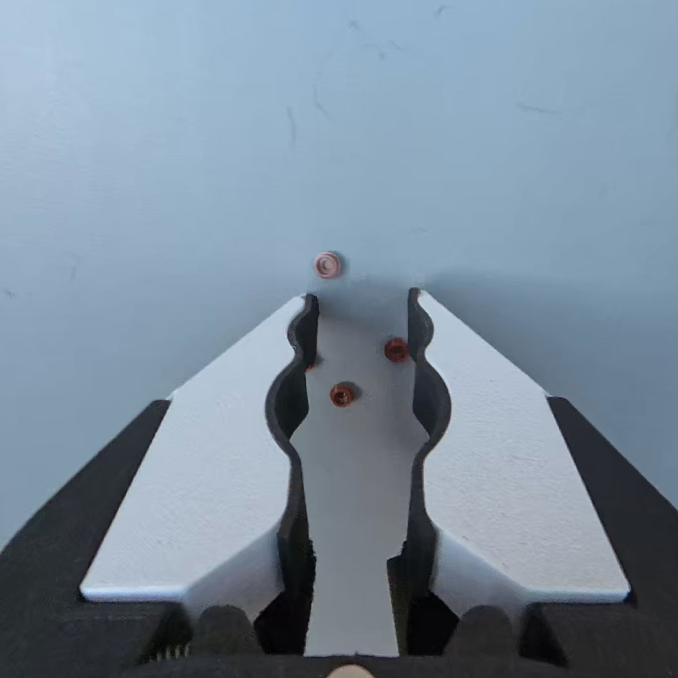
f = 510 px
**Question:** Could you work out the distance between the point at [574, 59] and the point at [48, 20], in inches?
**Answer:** ~5.2 in.

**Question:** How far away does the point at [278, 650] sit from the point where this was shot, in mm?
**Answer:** ~214 mm.

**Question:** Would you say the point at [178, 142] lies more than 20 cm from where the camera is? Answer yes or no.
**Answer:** No.

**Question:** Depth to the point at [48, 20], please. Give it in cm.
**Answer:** ~13.0 cm.

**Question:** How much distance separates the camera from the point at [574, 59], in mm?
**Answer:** ~127 mm.

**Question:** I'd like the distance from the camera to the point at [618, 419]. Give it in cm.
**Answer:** ~16.9 cm.

